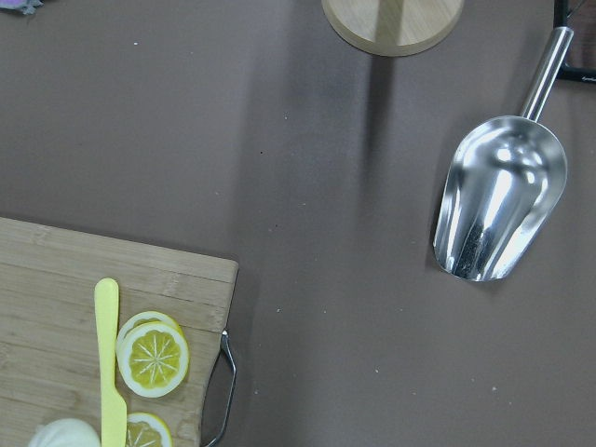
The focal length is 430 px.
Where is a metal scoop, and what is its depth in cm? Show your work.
Pixel: (499, 201)
Edge pixels: (475, 127), (564, 187)
Size in the image = sqrt((564 - 475)^2 + (187 - 127)^2) = 107 px
True size ≈ 9.2 cm
Depth = focal length * true size / size in the image = 430 * 9.2 / 107 = 37.0 cm
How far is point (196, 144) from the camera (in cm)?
43.2
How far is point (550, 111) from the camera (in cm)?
42.7
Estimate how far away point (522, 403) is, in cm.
37.4
